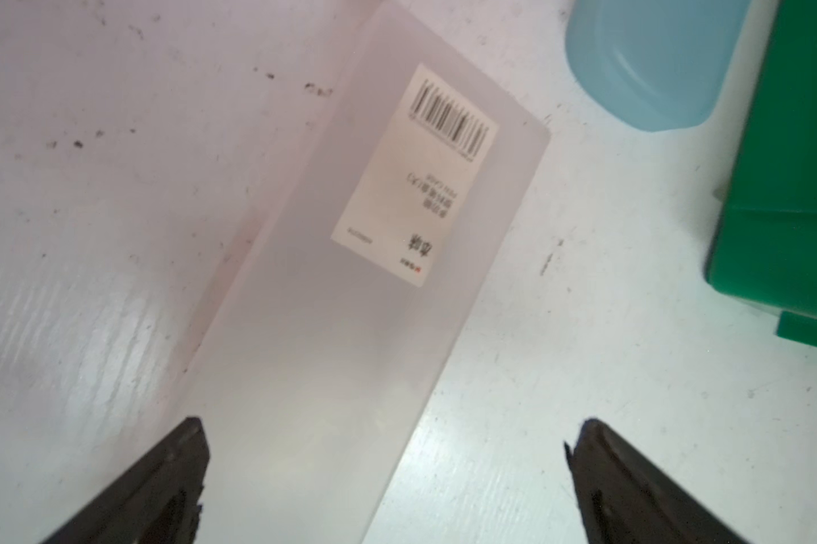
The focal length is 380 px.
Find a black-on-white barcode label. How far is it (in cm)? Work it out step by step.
Position in the image: (422, 168)
Edge pixels: (376, 263), (461, 95)
Size in the image = √((461 - 376)² + (263 - 95)²) = 188 px
True size ≈ 5.5 cm
Distance = focal length · true size / size in the image = 380 · 5.5 / 188 = 11.1 cm
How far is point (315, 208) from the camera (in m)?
0.108
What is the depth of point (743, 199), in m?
0.185
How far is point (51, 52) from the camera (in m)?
0.106
